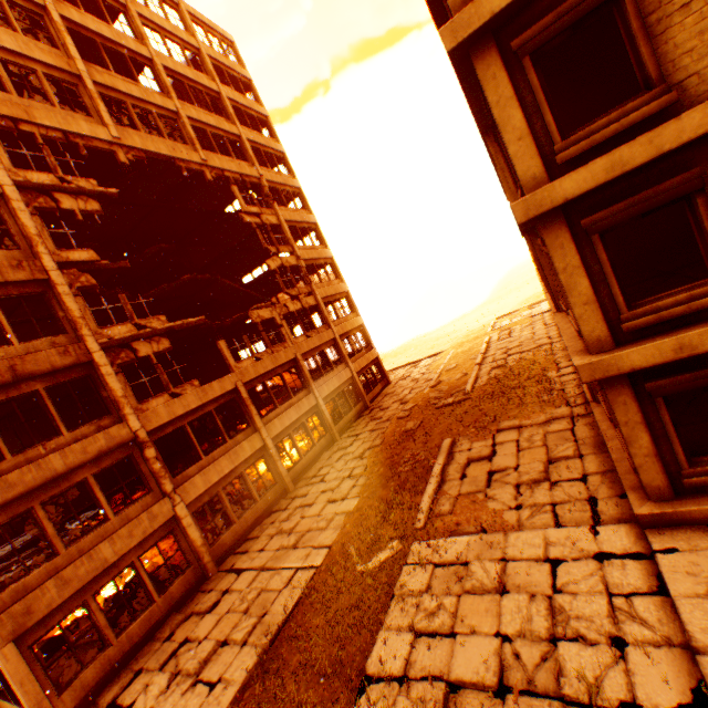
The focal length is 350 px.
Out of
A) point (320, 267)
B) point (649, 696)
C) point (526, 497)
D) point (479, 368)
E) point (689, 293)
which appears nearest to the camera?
point (649, 696)

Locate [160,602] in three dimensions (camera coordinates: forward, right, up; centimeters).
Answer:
(1135, -619, -796)

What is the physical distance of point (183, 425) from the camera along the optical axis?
14.0 meters

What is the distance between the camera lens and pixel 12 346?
1045cm

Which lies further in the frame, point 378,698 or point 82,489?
point 82,489

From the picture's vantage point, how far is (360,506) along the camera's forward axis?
12711 millimetres

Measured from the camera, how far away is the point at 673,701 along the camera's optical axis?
4.36 metres

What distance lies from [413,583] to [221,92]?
2946 centimetres

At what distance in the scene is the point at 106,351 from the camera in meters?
12.5

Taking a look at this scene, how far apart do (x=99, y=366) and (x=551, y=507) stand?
46.5 feet

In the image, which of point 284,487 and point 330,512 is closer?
point 330,512

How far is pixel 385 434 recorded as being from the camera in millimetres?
18656

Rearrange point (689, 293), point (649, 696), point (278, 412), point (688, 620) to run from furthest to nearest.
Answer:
point (278, 412) → point (689, 293) → point (688, 620) → point (649, 696)

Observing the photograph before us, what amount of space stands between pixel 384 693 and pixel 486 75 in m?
10.6

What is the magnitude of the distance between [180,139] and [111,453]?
22.0 meters

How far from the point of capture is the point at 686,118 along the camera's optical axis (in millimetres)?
5008

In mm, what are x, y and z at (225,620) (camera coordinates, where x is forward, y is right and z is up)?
(10055, -3661, -7557)

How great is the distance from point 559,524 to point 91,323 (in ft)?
50.1

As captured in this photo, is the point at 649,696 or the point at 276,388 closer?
the point at 649,696

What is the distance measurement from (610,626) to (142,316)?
2474cm

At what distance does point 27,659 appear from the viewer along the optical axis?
8672mm

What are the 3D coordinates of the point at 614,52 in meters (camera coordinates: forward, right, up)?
(9.05, 6.66, 7.70)

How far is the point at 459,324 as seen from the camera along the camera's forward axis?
61906mm
